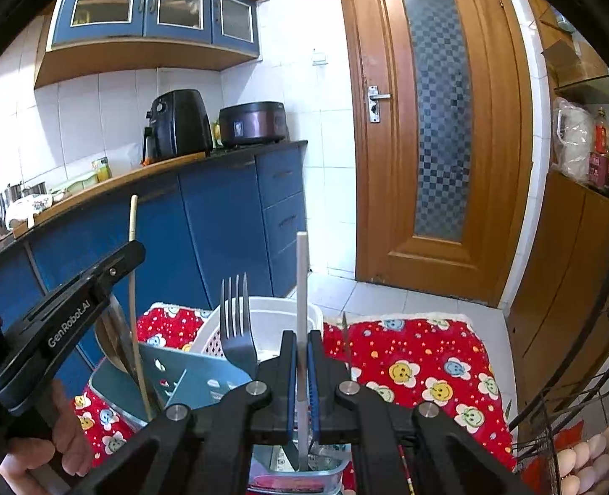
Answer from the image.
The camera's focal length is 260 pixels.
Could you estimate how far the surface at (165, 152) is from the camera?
81.2 cm
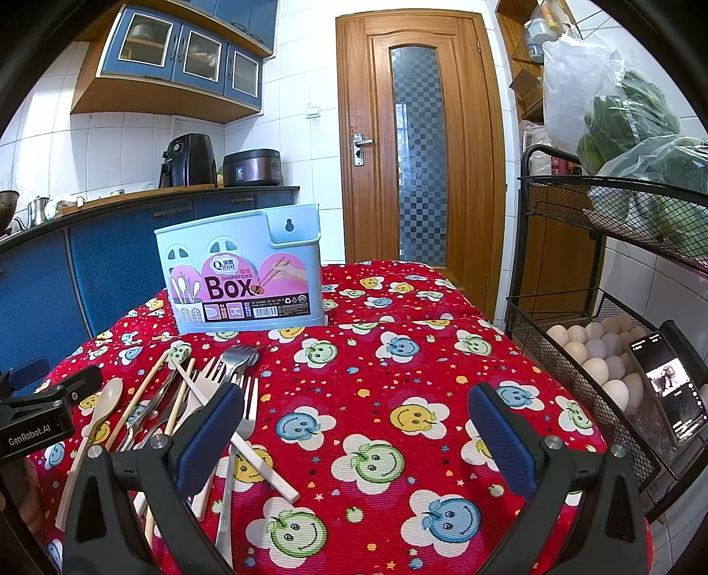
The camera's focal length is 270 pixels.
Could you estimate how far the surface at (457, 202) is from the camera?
124.7 cm
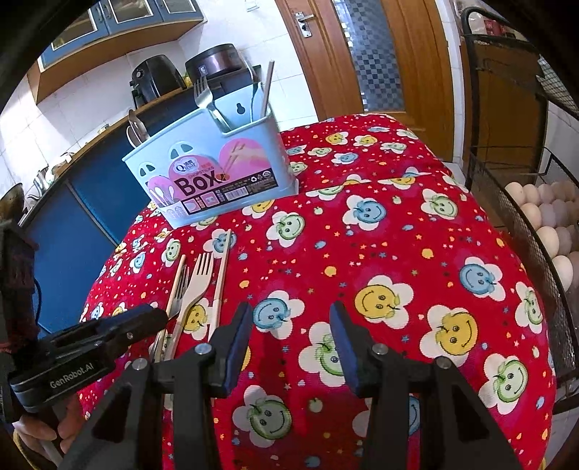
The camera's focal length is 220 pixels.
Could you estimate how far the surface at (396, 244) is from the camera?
15.5 cm
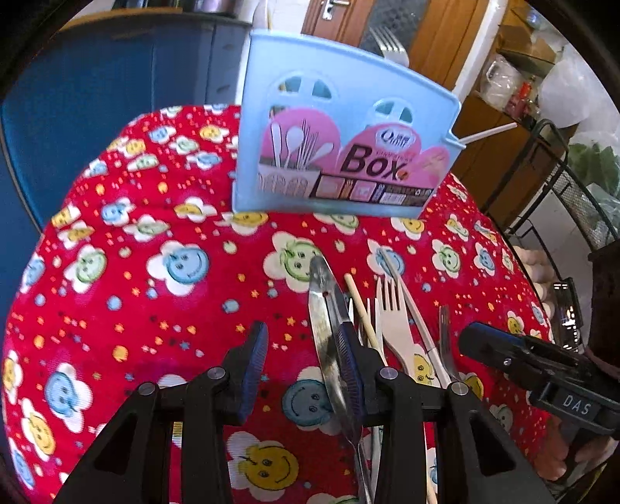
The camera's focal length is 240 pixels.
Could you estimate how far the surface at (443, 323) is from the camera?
15.5 cm
